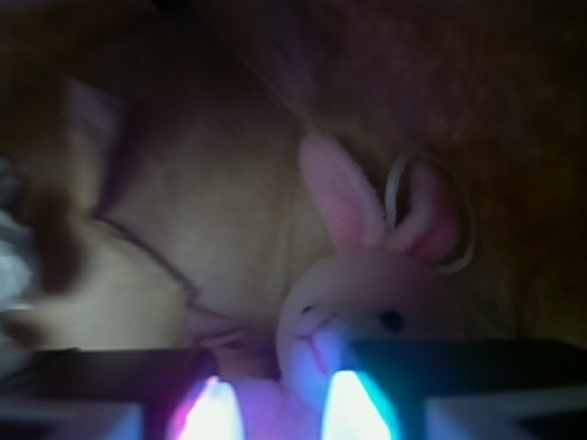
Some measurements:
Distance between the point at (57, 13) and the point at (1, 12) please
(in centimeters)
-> 1.3 centimeters
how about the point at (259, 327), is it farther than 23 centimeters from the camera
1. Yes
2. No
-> 2
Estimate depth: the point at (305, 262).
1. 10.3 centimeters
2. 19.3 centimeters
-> 1
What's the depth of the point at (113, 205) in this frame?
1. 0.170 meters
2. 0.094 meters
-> 2
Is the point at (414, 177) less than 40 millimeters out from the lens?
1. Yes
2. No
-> 2
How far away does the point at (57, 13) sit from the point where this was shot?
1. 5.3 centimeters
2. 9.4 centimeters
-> 2
